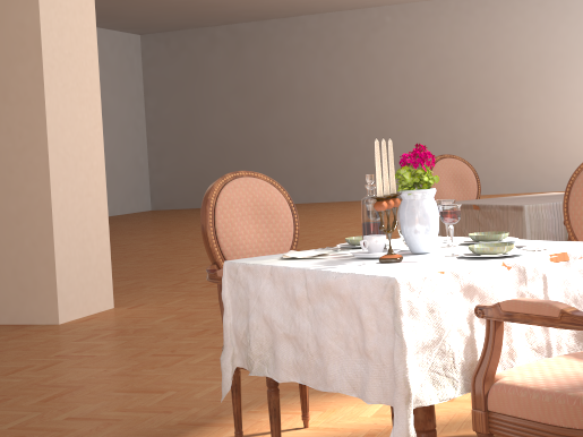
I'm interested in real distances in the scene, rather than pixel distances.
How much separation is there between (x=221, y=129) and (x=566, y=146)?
24.4 ft

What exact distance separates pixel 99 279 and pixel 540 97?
46.9 feet

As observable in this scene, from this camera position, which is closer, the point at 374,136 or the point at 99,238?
the point at 99,238

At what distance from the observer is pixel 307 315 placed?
2.61 meters

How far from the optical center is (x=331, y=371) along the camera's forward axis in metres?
2.52

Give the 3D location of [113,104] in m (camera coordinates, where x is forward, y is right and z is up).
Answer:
(21.56, -3.83, 2.46)

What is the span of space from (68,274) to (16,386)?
1.98 metres

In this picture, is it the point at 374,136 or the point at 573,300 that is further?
the point at 374,136

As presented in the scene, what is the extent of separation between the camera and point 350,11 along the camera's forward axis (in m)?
20.8

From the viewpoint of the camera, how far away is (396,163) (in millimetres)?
20699

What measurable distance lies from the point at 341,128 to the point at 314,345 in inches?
734

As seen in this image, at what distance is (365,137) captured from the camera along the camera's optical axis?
2091 centimetres

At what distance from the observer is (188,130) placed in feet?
73.5

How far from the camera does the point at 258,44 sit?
2161 centimetres

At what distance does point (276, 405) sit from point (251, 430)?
1.99 ft

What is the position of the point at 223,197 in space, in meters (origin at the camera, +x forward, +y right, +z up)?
(3.49, -0.24, 0.07)

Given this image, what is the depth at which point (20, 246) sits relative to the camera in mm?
6560

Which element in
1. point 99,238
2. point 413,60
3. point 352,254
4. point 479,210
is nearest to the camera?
point 352,254

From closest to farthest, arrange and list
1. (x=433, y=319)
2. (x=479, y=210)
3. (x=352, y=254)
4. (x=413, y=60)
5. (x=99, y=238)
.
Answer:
1. (x=433, y=319)
2. (x=352, y=254)
3. (x=479, y=210)
4. (x=99, y=238)
5. (x=413, y=60)

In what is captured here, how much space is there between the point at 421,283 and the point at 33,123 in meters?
4.62

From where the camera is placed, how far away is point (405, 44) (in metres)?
20.4

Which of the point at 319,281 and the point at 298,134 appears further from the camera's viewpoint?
the point at 298,134

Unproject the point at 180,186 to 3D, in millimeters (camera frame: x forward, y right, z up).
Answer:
(22585, -2493, 732)
